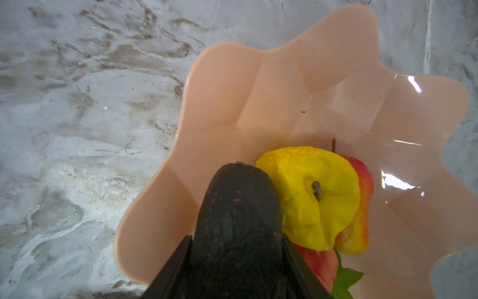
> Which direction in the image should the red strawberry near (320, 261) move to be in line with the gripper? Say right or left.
left
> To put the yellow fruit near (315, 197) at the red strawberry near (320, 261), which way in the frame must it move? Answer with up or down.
down
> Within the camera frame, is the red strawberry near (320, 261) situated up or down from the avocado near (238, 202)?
down
